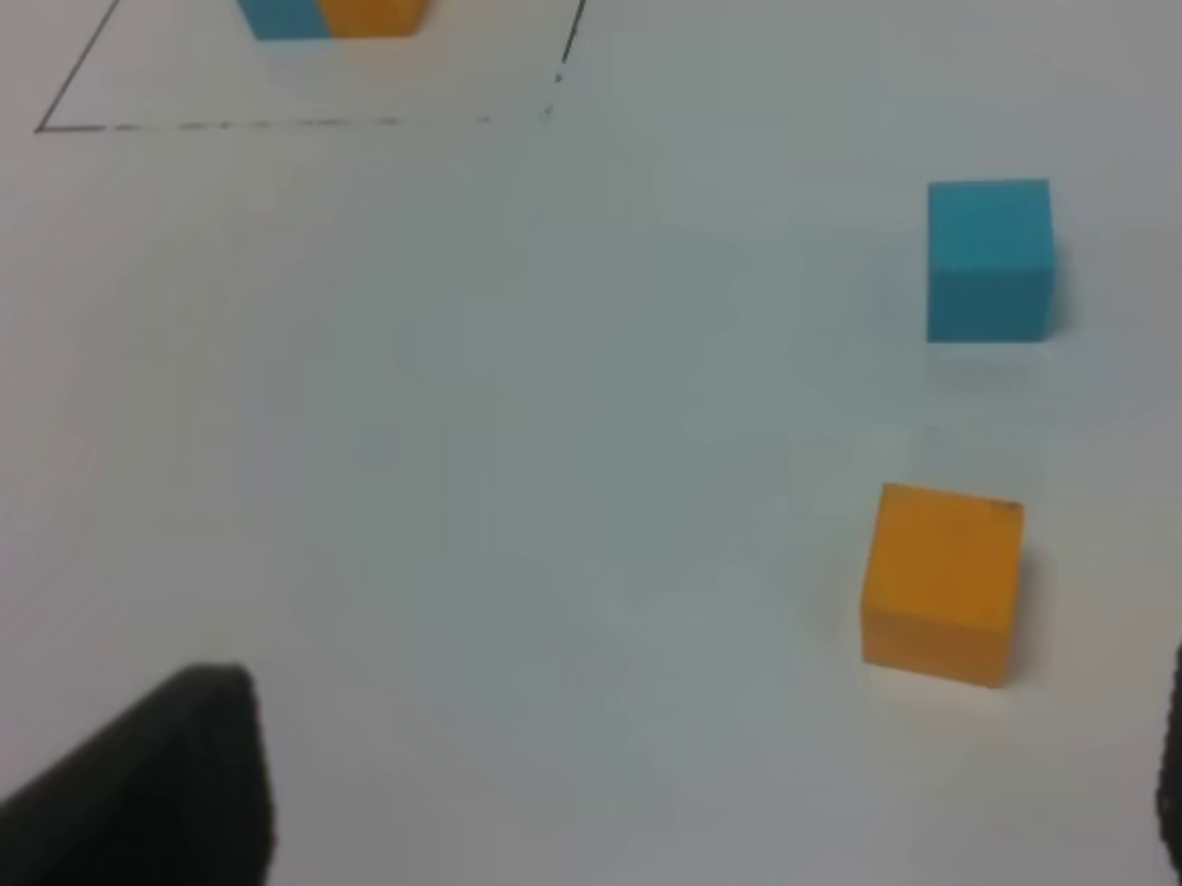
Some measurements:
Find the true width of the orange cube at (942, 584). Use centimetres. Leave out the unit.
4.1
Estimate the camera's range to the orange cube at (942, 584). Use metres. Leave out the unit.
0.346
